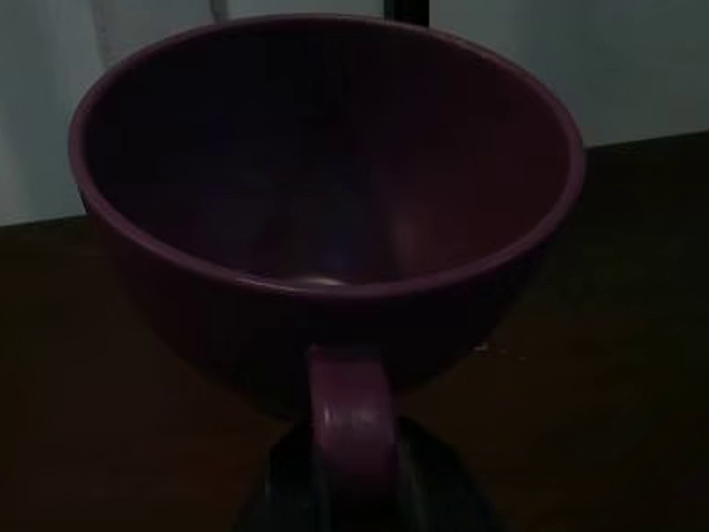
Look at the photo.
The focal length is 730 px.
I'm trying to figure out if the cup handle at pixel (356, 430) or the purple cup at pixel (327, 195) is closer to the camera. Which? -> the cup handle
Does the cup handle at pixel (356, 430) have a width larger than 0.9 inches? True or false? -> false
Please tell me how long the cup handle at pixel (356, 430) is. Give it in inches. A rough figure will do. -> approx. 1 inch
